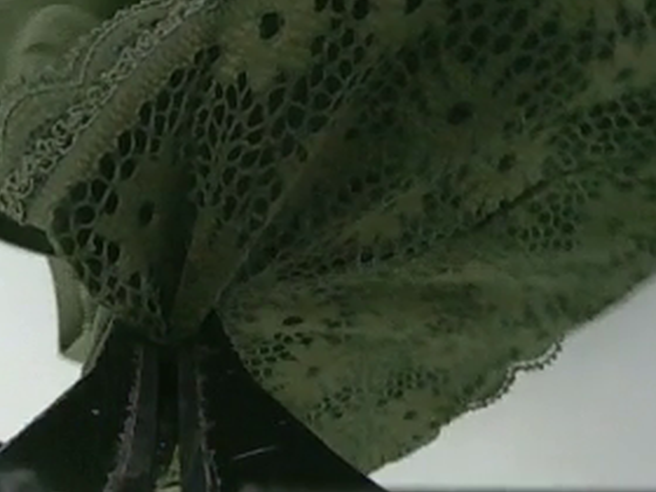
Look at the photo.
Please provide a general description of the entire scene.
A piece of dark green, lace-like fabric with a patterned mesh and a decorative edge fills most of the view. Black gripper fingers at the bottom pinch the fabric, gathering it into folds. The background is pale and plain.
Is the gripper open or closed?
The gripper is closed on the material between its fingers.
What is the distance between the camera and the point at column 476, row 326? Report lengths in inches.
6.8 inches
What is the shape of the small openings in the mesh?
Rounded to oval
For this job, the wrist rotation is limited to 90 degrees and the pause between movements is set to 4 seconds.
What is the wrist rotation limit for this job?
The wrist rotation limit is 90 degrees.
